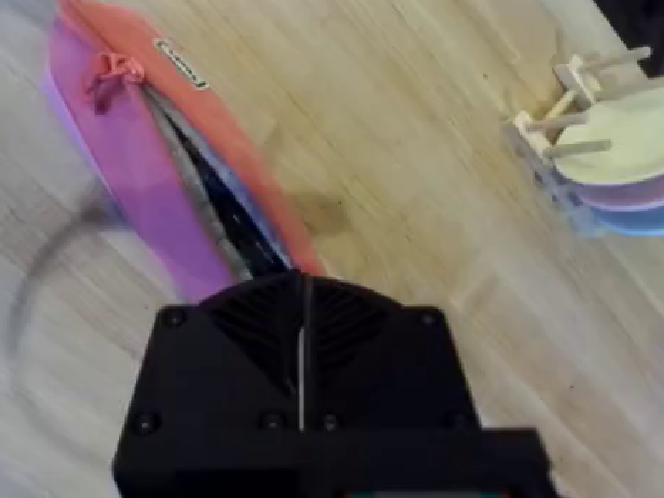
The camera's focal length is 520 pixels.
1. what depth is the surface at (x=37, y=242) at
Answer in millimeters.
309 mm.
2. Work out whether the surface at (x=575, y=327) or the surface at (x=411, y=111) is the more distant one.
The surface at (x=575, y=327).
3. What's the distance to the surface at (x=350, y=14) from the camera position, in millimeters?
371 mm.
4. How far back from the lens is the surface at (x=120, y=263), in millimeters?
327 mm.
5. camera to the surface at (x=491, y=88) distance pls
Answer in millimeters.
417 mm.
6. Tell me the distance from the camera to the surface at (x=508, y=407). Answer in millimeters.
445 mm.
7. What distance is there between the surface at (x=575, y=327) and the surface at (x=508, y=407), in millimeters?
92 mm.
